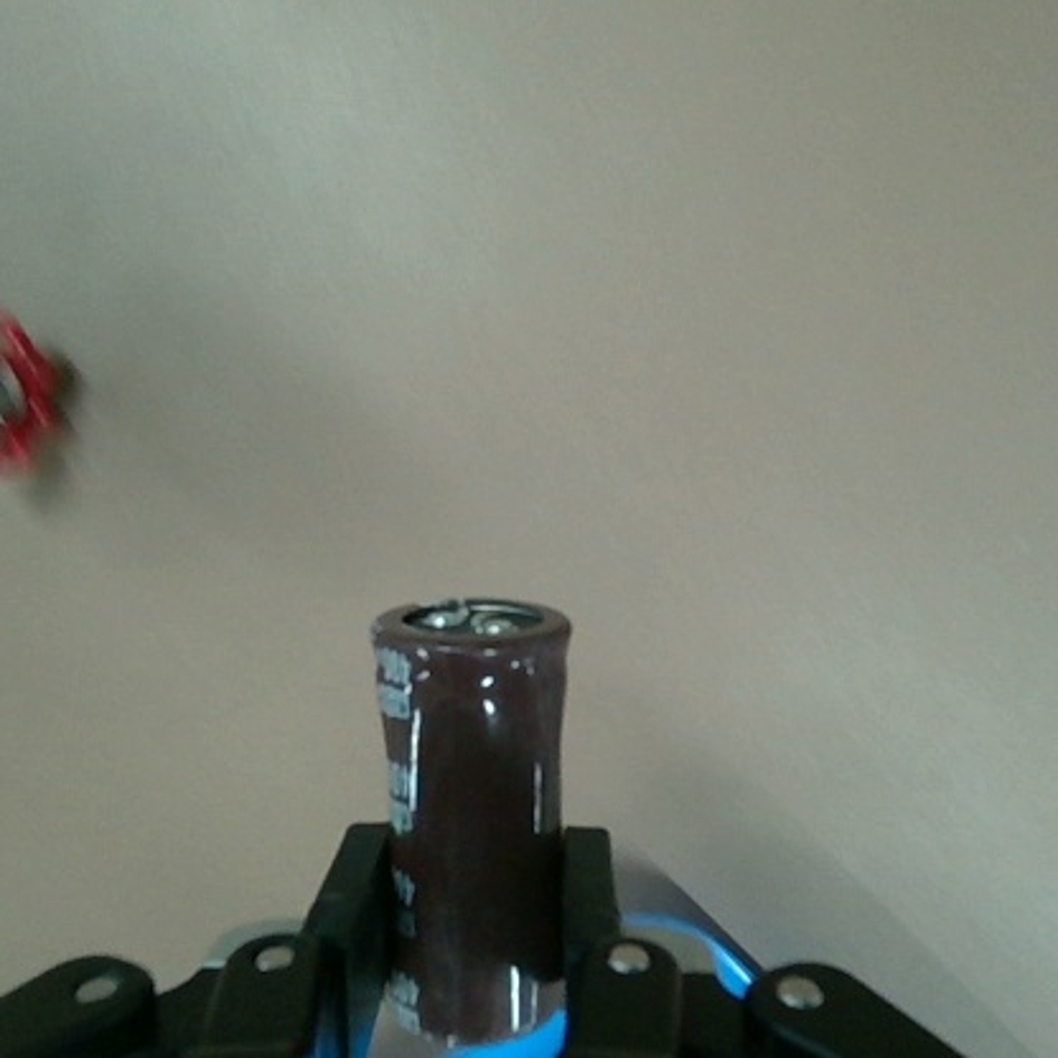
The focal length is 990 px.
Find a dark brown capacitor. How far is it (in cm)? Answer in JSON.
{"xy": [471, 815], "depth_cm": 14.0}
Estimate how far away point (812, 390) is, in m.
0.324
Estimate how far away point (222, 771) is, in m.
0.341
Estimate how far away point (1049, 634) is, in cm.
32.8
